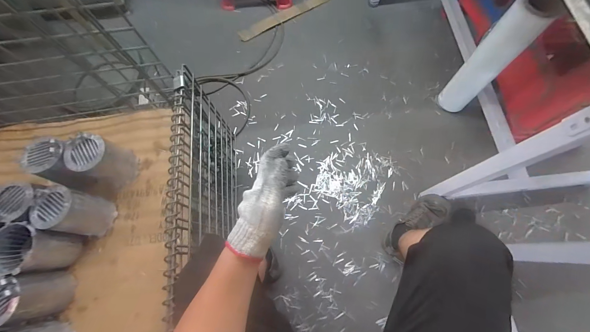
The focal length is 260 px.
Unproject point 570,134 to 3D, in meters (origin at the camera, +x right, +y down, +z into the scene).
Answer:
(0.467, -0.054, 0.434)

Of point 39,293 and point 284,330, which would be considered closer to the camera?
point 284,330

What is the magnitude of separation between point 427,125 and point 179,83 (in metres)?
0.96

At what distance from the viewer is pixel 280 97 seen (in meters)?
1.16

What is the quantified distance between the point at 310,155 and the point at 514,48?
739mm

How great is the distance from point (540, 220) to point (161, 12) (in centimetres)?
173.8

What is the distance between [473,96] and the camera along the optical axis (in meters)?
0.99

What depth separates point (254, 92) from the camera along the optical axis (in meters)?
1.16

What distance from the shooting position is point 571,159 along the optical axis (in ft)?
3.16

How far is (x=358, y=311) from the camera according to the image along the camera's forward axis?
86.3 centimetres

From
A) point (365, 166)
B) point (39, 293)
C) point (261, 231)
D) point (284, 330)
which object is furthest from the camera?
point (365, 166)

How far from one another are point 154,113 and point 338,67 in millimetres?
835

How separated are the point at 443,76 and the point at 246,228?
3.821 feet

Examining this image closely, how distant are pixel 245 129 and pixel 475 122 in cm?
93.8

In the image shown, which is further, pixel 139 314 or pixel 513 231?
pixel 513 231

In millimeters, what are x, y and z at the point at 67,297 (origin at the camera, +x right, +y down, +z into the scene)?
(-466, 270, 526)

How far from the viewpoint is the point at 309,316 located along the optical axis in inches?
33.33

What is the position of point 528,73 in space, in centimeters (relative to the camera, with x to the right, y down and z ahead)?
(78.6, -31.0, 86.5)

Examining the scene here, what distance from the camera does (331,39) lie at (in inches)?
49.91

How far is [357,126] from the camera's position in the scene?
1.10 meters

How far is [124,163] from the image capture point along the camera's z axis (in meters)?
0.61

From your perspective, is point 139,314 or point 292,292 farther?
point 292,292

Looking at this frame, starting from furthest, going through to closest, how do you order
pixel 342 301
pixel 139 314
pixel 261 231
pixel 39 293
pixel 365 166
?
pixel 365 166, pixel 342 301, pixel 139 314, pixel 39 293, pixel 261 231
